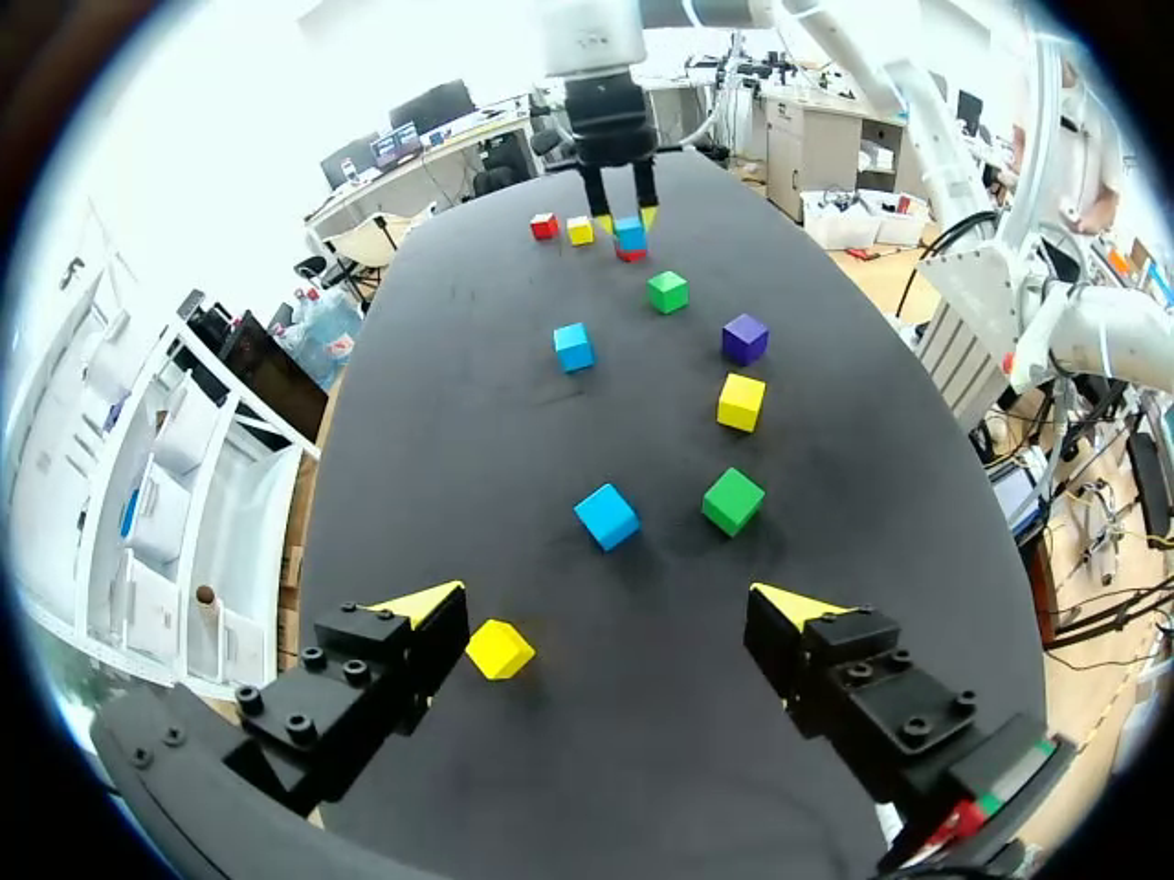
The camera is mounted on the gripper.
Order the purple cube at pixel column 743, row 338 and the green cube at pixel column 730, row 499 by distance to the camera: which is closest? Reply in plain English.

The green cube is the nearer one.

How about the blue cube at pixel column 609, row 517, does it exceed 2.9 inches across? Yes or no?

No.

